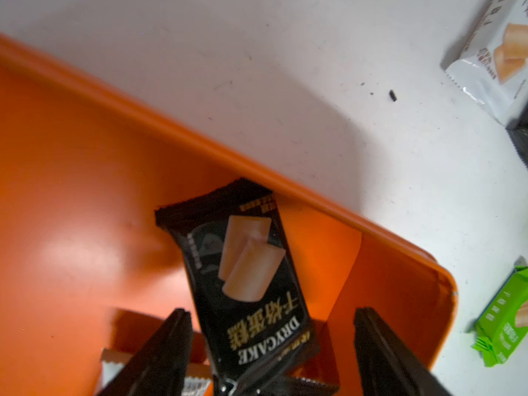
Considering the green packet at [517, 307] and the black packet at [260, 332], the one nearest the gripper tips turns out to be the black packet.
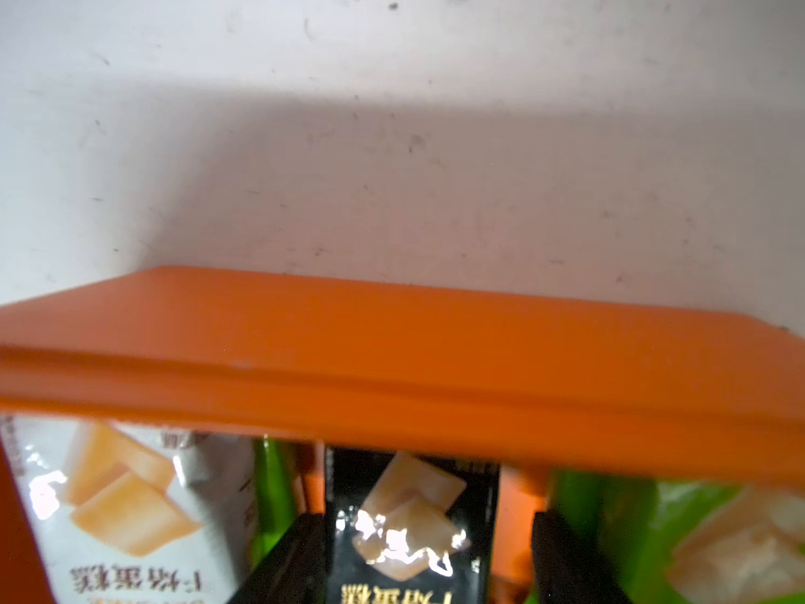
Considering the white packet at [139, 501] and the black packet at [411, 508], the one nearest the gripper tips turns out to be the black packet.
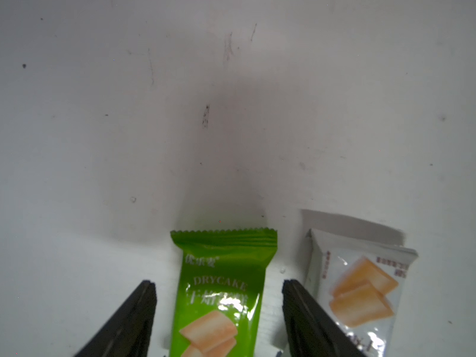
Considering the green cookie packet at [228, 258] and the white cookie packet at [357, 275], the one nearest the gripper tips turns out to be the green cookie packet.
